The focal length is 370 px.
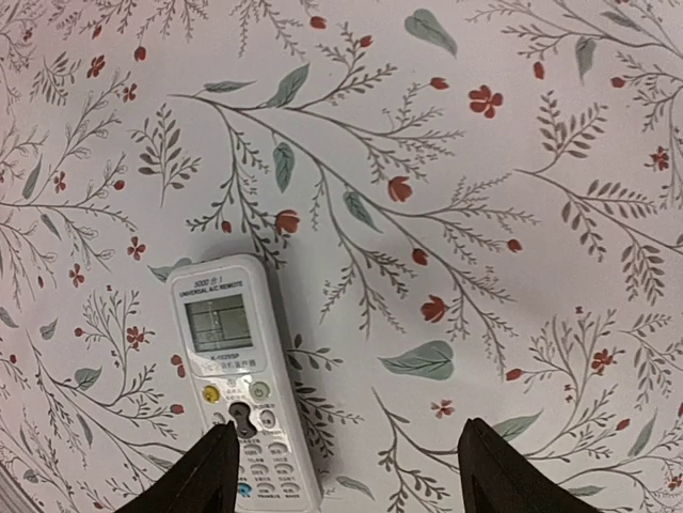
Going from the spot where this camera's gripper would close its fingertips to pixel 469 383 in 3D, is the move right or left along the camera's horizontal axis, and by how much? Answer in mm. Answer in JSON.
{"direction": "right", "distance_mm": 58}

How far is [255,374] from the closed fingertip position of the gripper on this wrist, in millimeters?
66

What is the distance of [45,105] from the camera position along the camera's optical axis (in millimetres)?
186

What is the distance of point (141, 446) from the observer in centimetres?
18.2

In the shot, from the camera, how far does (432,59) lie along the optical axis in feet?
0.507

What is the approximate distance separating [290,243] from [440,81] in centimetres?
10.4

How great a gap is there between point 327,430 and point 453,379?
2.61 inches

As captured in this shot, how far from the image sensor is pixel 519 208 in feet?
0.500

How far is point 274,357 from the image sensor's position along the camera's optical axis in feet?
0.480

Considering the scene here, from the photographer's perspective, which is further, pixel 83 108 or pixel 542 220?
pixel 83 108

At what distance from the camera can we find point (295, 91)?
16.3 centimetres

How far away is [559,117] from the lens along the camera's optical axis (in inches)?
5.82

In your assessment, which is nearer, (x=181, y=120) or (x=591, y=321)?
(x=591, y=321)

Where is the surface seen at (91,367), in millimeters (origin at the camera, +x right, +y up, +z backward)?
(-158, -70, -184)

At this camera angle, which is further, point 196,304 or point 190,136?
point 190,136

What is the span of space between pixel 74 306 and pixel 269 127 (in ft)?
0.537

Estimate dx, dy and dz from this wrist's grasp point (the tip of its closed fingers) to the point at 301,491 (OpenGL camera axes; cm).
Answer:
(-2.1, -5.9, -5.4)

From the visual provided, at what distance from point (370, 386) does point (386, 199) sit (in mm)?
86

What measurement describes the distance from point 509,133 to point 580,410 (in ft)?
0.477

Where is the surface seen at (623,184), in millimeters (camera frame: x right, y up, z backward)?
(142, 36, -144)

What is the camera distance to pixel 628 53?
0.140m

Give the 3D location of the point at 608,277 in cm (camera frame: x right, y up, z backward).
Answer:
(13.1, -1.1, -14.7)

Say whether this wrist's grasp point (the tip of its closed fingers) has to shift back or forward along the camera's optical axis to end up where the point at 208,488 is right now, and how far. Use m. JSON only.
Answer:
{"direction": "back", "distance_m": 0.020}

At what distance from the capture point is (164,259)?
17.4 cm
